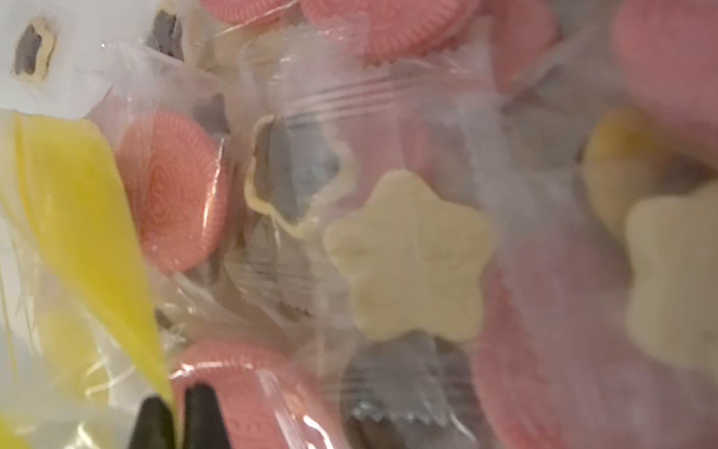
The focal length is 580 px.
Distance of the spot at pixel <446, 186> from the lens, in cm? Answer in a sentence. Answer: Looking through the camera, the spot at pixel <446, 186> is about 12.3 cm away.
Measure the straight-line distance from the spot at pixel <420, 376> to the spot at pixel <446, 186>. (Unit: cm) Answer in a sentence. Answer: The Euclidean distance from the spot at pixel <420, 376> to the spot at pixel <446, 186> measures 3.5 cm.
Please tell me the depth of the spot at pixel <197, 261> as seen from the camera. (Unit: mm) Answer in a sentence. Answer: Relative to the camera, the spot at pixel <197, 261> sits at a depth of 154 mm.
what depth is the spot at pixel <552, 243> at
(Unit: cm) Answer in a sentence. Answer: The spot at pixel <552, 243> has a depth from the camera of 11.9 cm.
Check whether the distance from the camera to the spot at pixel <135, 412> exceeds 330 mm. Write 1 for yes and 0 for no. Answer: 0
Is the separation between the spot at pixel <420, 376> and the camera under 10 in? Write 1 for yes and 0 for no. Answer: 1
